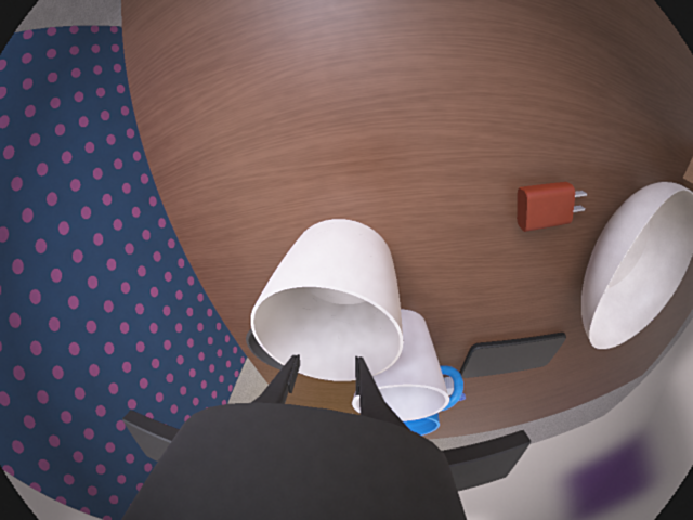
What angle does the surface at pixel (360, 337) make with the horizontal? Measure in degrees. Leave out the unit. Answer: 87
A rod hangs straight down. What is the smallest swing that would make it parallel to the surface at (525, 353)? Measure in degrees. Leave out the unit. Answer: 90
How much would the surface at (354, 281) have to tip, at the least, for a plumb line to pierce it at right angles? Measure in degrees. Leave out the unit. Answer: 89
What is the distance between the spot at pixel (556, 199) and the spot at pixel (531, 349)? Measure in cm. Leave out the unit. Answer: 19.4
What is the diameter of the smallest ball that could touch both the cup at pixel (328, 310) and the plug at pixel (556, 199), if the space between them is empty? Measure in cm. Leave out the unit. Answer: 10.2
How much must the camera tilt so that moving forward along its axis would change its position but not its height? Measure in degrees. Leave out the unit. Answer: 55
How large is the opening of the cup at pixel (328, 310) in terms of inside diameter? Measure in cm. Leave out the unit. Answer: 8.5
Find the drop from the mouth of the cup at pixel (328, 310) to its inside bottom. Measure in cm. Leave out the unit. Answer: 7.3
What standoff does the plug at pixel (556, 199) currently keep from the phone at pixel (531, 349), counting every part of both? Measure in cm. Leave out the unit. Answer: 14.1
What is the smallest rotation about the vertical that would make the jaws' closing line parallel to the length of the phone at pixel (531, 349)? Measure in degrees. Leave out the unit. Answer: 5
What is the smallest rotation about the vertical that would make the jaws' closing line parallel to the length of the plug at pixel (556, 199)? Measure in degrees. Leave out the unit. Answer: 16
